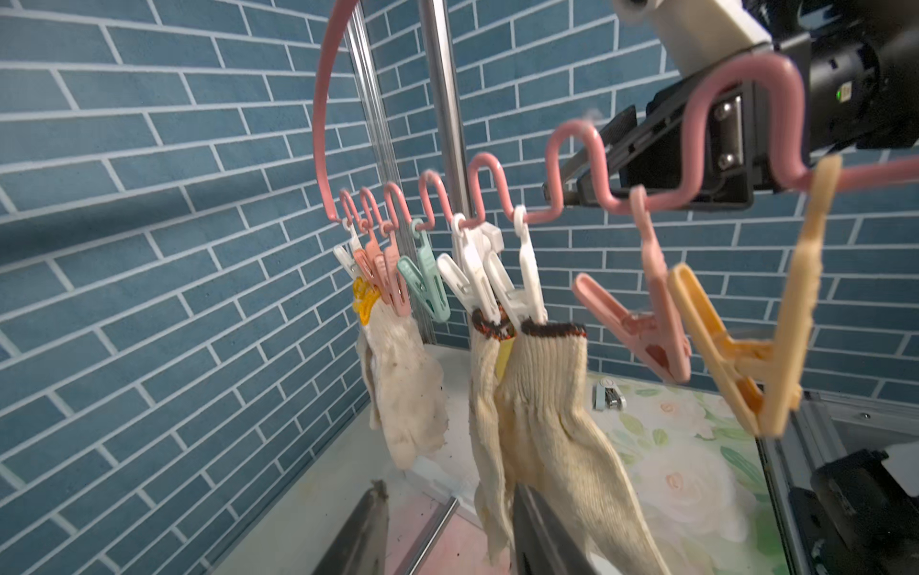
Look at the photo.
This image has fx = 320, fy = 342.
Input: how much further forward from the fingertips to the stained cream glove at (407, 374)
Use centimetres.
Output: 18.8
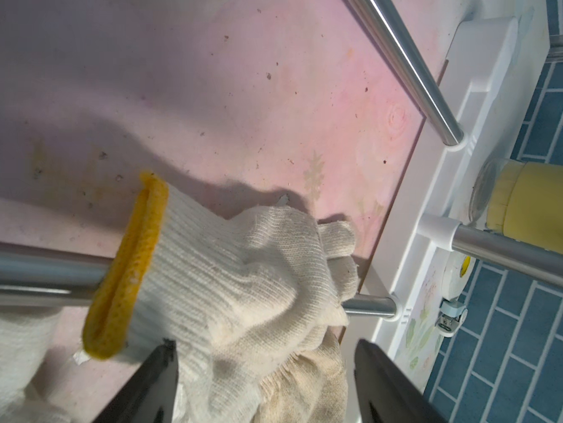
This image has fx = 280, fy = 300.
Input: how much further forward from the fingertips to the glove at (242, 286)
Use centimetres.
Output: 2.9
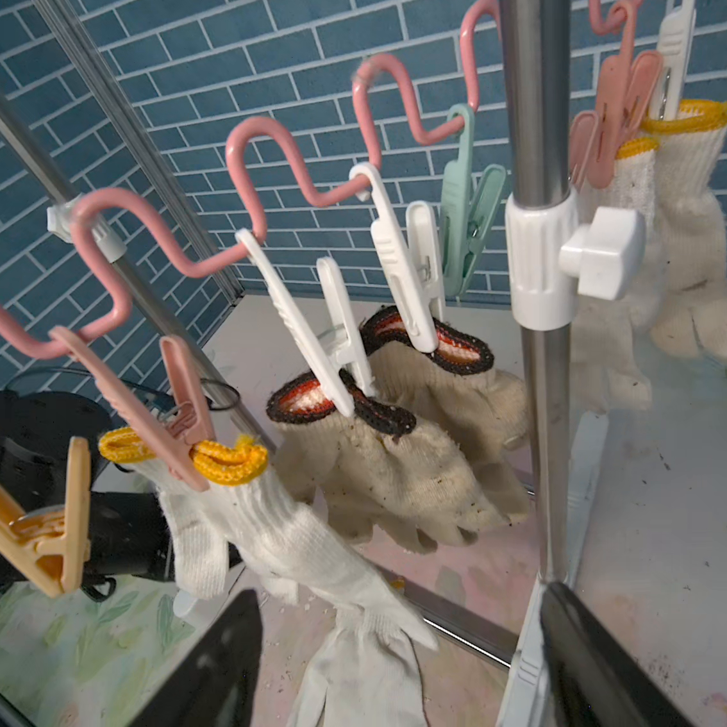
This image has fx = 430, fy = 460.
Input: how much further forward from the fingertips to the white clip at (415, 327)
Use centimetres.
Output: 11.7
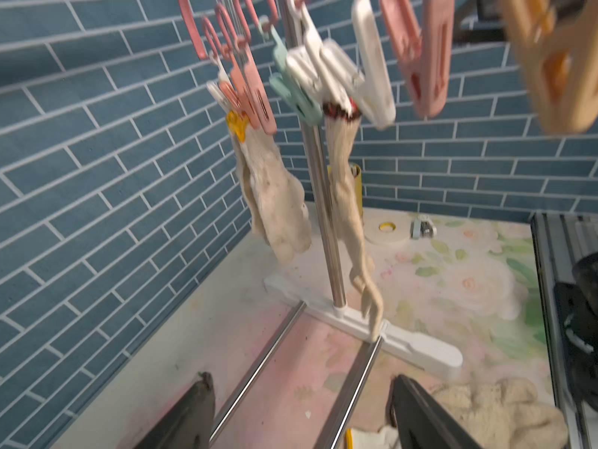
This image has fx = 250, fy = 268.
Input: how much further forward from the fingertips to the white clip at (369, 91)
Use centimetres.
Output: 14.2
